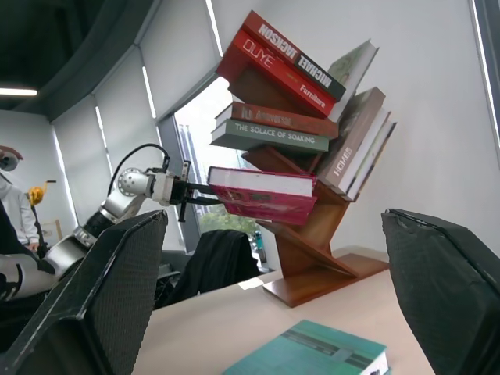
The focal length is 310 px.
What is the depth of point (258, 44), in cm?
56.1
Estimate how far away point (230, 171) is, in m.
0.532
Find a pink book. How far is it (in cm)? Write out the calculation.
Location: (262, 195)
Endpoints: (213, 189), (314, 201)
Apparent span = √((314 - 213)² + (201 - 189)²) = 102 px
Actual span ≈ 17.7 cm
Distance = focal length · actual span / apparent span = 310 · 17.7 / 102 = 53.8 cm
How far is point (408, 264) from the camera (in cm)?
8.5
